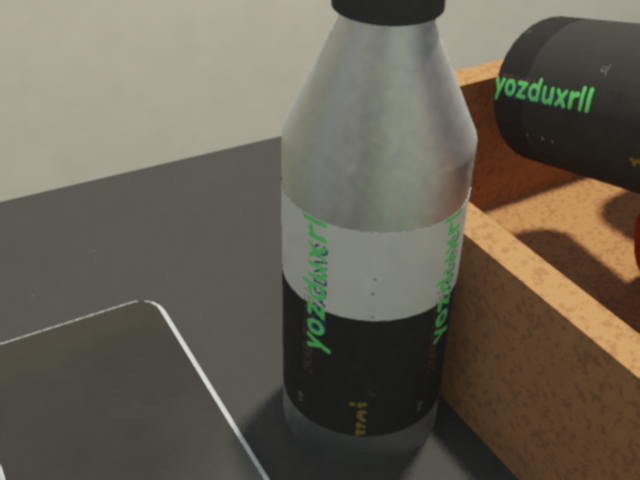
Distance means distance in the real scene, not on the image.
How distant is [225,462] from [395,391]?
0.203 ft

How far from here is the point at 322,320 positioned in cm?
25.3

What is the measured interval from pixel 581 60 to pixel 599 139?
31mm

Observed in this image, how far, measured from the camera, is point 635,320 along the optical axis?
0.346 m

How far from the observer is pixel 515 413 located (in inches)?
10.76

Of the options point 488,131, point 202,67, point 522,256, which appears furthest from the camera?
point 202,67

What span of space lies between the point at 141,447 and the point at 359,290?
9.9 centimetres

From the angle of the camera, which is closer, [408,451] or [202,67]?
[408,451]

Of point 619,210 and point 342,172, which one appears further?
point 619,210

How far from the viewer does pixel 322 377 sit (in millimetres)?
267

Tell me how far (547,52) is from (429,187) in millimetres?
121

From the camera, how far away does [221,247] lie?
38.6 centimetres

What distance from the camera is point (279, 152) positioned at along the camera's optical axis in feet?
1.499

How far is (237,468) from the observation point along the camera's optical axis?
0.274 m

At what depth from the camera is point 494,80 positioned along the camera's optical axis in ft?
1.203

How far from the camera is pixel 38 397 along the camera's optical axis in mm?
298

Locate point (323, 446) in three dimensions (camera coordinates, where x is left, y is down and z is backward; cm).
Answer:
(-0.1, 7.1, -28.6)

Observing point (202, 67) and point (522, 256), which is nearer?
point (522, 256)

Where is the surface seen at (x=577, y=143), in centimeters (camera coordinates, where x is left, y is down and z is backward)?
(-9.3, -3.5, -30.0)

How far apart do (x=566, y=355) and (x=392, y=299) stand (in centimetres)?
5.3

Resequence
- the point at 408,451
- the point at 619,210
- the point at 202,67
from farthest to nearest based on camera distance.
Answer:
1. the point at 202,67
2. the point at 619,210
3. the point at 408,451

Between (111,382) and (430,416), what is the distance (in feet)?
0.381

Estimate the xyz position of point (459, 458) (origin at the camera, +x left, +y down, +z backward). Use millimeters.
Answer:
(-49, 76, -290)
